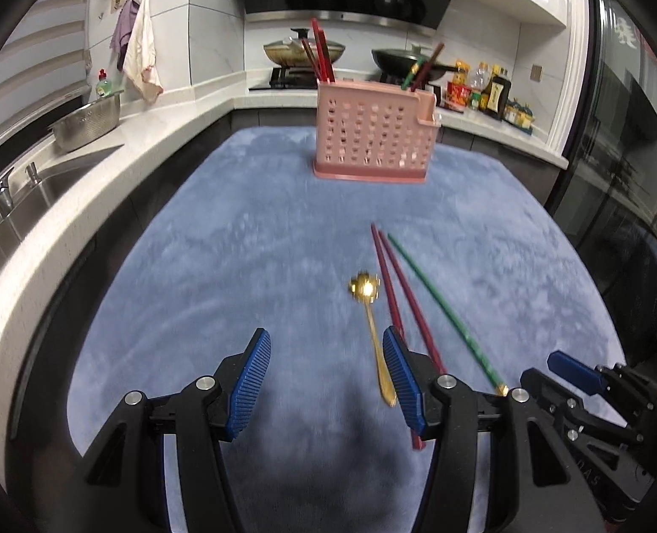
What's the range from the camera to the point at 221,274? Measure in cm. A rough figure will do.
24
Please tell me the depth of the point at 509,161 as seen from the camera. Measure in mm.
752
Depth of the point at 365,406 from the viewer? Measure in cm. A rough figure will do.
17
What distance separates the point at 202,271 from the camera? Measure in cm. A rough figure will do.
24
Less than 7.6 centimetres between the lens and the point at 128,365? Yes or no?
No
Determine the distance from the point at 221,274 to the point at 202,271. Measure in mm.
22
